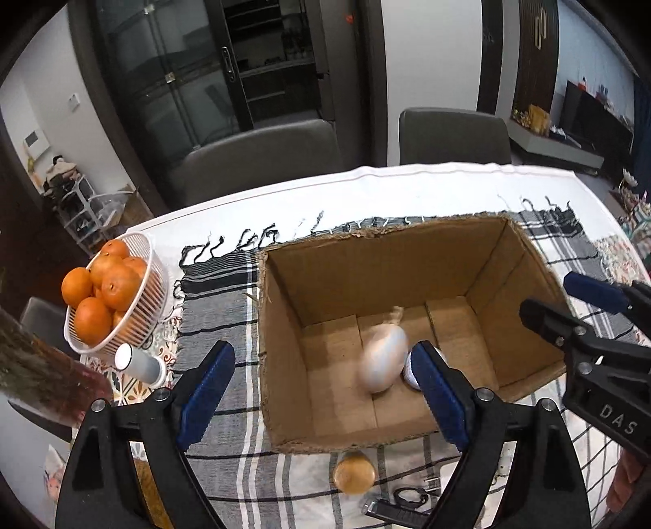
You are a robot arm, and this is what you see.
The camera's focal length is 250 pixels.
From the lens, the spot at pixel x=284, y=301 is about 0.221 metres away.
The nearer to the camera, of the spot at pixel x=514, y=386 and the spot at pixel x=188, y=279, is the spot at pixel x=514, y=386.
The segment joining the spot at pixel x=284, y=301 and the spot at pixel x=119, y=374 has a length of 0.347 metres.
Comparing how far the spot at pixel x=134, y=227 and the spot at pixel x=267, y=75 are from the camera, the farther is the spot at pixel x=267, y=75.
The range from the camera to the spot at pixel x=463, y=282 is 0.266 metres.
